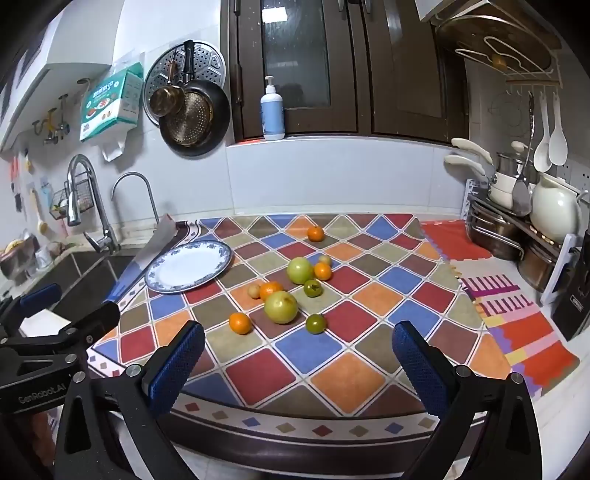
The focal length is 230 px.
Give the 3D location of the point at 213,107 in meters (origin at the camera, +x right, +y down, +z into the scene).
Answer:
(-0.216, -0.374, 0.464)

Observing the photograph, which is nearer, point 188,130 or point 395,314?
point 395,314

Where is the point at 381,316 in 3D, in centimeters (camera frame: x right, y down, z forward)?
(13.0, 9.8, 33.1)

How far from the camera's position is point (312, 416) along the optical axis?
0.201m

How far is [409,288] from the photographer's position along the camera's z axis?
38.1 centimetres

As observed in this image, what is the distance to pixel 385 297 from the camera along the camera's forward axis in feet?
1.204

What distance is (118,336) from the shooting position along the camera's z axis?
292 mm

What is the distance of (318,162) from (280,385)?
20.73 inches

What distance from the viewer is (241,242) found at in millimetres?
582

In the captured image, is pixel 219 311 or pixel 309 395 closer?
pixel 309 395

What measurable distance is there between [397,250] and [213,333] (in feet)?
1.420

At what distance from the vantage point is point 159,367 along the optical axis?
0.218 feet

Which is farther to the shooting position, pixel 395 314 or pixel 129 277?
pixel 129 277

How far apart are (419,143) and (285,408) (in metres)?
0.677

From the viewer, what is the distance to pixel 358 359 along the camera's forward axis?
267 mm

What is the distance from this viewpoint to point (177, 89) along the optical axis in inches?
16.27

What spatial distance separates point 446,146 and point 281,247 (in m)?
0.587

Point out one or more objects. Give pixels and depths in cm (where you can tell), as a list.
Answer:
- white jug (553, 214)
- empty blue-rimmed white plate (155, 281): 42.9 cm
